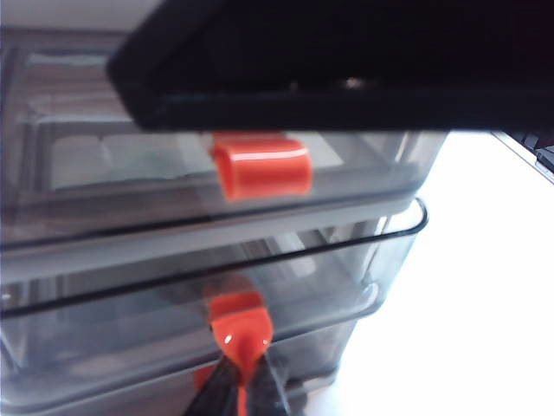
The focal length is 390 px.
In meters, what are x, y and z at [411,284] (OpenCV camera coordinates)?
(0.077, 0.045, 0.237)

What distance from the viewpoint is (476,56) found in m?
0.046

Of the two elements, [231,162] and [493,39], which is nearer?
[493,39]

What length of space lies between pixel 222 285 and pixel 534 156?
0.412m

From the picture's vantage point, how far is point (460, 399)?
0.182 metres

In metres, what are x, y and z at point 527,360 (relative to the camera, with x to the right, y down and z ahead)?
(0.126, 0.079, 0.205)

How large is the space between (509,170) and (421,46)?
39.2 centimetres

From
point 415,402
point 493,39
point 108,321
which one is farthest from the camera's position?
point 415,402

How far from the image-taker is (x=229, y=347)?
0.298 feet

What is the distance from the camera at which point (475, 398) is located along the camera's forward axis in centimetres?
18.3

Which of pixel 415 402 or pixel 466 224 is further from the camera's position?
pixel 466 224

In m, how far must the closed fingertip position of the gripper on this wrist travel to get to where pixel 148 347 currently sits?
0.029

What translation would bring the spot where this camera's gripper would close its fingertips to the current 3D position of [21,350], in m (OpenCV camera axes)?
(-0.056, -0.003, 0.003)

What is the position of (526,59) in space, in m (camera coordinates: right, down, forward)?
(0.027, -0.017, 0.045)

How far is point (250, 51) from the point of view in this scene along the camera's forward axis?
0.052 meters

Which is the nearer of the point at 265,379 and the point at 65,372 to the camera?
the point at 265,379

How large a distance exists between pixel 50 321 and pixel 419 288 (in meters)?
0.198

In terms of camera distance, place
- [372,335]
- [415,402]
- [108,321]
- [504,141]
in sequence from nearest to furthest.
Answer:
1. [108,321]
2. [415,402]
3. [372,335]
4. [504,141]

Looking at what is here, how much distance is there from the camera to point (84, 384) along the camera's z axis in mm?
107

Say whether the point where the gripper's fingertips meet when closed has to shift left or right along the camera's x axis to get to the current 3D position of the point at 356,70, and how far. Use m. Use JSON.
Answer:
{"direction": "right", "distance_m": 0.018}

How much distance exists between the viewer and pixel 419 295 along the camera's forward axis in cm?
23.1

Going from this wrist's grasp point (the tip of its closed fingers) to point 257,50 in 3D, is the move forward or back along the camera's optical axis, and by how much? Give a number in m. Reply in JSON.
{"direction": "back", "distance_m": 0.044}

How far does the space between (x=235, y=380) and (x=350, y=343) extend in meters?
0.124

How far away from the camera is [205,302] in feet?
0.333

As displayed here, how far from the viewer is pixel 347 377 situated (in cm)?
18.2

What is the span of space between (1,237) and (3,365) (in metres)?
0.044

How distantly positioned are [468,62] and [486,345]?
8.06 inches
